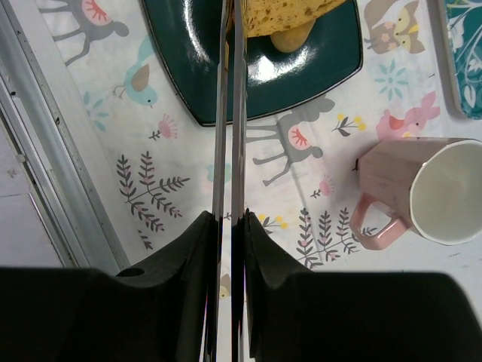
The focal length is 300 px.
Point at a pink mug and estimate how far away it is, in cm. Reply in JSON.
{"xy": [427, 179], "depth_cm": 22.3}
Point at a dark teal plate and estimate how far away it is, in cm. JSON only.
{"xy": [283, 81], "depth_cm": 28.1}
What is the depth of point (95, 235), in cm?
31.1
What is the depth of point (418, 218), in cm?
22.5
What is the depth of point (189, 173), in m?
0.31
